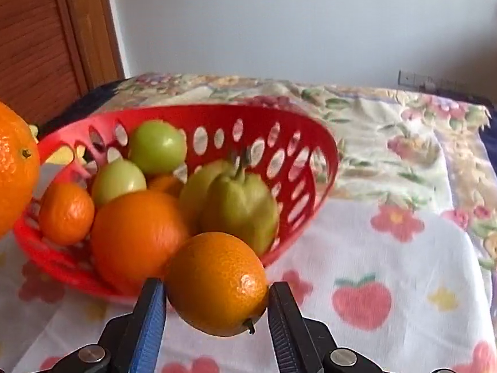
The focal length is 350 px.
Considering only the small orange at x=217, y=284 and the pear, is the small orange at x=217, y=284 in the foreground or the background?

the foreground

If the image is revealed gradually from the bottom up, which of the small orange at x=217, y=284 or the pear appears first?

the small orange

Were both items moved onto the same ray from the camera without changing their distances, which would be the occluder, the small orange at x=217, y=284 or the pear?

the small orange

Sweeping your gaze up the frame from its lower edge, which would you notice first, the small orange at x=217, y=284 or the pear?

the small orange

